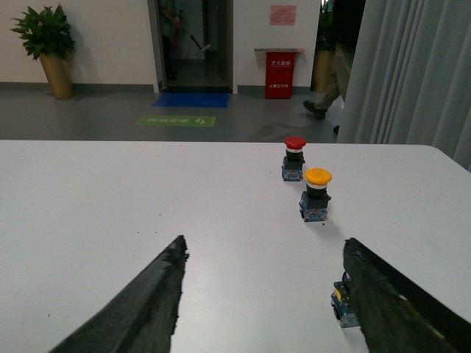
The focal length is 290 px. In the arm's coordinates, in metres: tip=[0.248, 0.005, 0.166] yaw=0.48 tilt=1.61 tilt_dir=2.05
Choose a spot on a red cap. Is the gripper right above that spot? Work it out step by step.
Red cap: pixel (295, 143)
Where the gripper would land: below the image
Gap right in the image ≈ 0.090 m
Gap up in the image ≈ 0.402 m
Image right, in the arm's axes = (cos(yaw), sin(yaw)) = (cos(0.48), sin(0.48)) = (0.887, 0.462)
Image up, in the arm's axes = (-sin(yaw), cos(yaw)) = (-0.462, 0.887)
Move = gap right × image right + gap up × image up = 0.090 × (0.887, 0.462) + 0.402 × (-0.462, 0.887) = (-0.106, 0.398) m
New position = tip + move = (0.248, 0.005) + (-0.106, 0.398) = (0.142, 0.403) m
Distance to move = √((-0.106)² + 0.398²) = 0.412 m
Lined up (within 0.02 m)? 0.412 ≥ 0.02, so no
